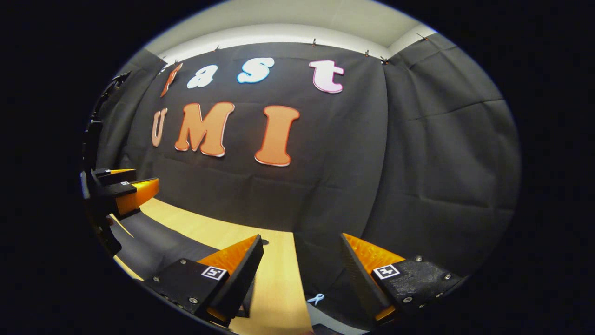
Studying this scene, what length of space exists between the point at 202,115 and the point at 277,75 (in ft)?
1.522

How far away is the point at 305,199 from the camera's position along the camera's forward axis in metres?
0.727

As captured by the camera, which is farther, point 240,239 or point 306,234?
point 306,234

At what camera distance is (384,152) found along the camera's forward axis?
0.644m

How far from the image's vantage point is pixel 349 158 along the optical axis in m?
0.684

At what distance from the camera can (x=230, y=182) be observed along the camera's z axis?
0.686 m

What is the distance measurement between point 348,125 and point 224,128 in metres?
0.613

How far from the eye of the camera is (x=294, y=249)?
1.831ft

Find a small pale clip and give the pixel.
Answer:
[316, 298]

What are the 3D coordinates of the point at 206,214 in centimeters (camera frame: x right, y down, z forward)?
(-52.2, 27.9, 70.4)

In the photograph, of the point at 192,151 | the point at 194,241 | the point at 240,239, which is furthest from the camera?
the point at 192,151

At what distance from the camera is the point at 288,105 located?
2.130 ft

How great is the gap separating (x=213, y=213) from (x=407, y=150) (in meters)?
1.044

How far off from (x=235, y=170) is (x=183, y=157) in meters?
0.344

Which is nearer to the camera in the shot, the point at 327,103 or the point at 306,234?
the point at 327,103

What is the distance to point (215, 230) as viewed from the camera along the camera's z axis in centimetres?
57.3

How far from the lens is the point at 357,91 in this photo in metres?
0.645

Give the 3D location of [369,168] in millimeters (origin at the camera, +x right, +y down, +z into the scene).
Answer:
(339, -15, 659)
